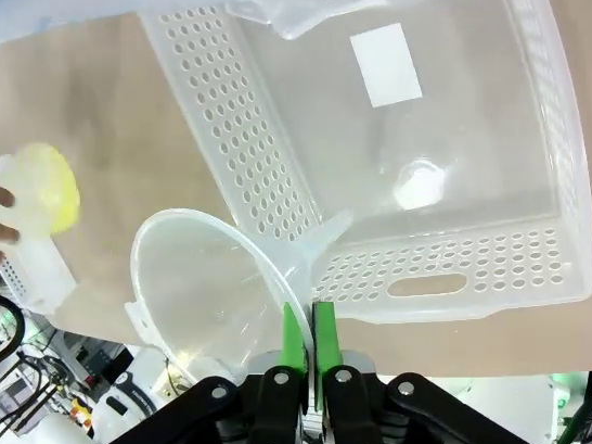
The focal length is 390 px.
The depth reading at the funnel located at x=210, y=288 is 183 millimetres.
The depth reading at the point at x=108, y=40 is 330 millimetres.
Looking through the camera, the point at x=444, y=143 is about 252 millimetres away.
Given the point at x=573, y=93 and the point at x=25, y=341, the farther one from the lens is the point at x=25, y=341.
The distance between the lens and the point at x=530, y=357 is 298 millimetres.
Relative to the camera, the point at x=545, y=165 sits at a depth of 224 millimetres.
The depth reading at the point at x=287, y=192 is 298 millimetres.
